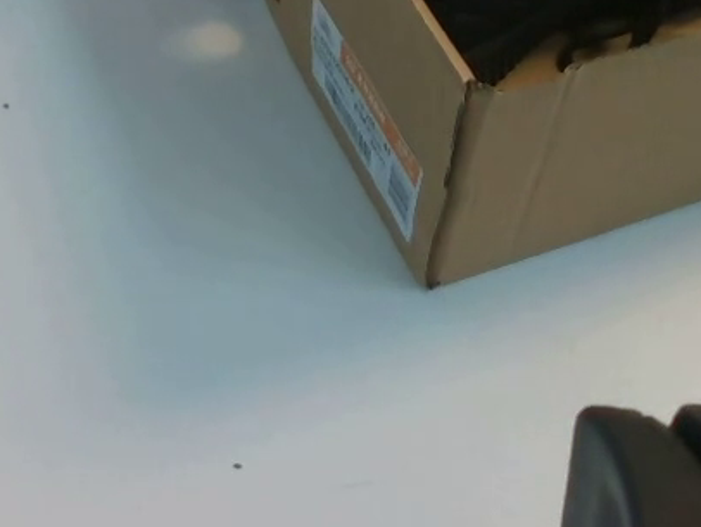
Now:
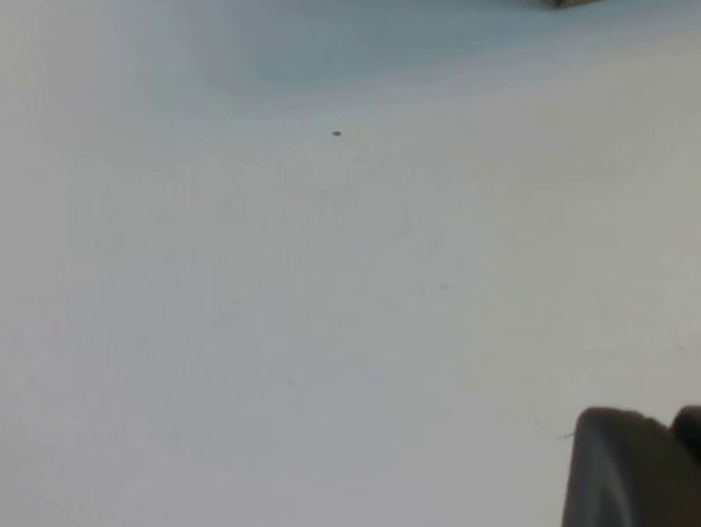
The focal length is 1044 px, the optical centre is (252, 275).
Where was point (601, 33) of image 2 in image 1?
[466, 329]
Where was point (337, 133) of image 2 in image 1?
[236, 463]
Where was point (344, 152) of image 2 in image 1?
[243, 492]
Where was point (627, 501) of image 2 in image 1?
on the gripper
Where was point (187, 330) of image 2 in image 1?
out of view
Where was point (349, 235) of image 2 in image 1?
out of view
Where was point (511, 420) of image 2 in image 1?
out of view
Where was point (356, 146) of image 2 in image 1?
[254, 483]
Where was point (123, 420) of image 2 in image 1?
out of view
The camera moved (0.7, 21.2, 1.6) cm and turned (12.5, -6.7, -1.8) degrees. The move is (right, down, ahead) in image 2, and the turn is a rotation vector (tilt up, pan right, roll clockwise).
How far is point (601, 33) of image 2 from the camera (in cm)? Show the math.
In image 1: (466, 329)
Lens distortion: small
With the camera's turn undone = (466, 329) rotated by (-12.5, 6.7, 1.8) degrees = (602, 579)
Shift in y = 579 - 33 = 546 px
Pixels from centre = 579 - 275 = 304 px
Depth = (focal length × move down - pixels from centre × move ahead) / shift = (1044 × 21.2 - 304 × 1.6) / 546 = (22132.8 - 486.4) / 546 = 21646.4 / 546 = 39.6 cm
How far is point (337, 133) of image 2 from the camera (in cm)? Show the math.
In image 1: (236, 463)
Lens distortion: small
With the camera's turn undone = (236, 463) rotated by (-12.5, 6.7, 1.8) degrees = (352, 715)
Shift in y = 715 - 133 = 582 px
Pixels from centre = 715 - 275 = 440 px
Depth = (focal length × move down - pixels from centre × move ahead) / shift = (1044 × 21.2 - 440 × 1.6) / 582 = (22132.8 - 704) / 582 = 21428.8 / 582 = 36.8 cm
